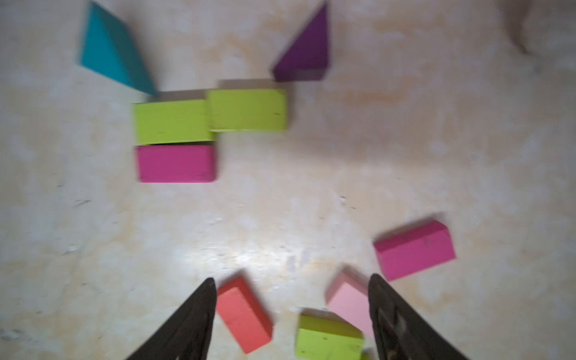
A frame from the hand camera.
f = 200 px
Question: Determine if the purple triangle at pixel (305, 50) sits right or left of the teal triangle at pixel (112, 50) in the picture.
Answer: right

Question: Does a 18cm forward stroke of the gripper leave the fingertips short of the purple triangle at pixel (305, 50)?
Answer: No

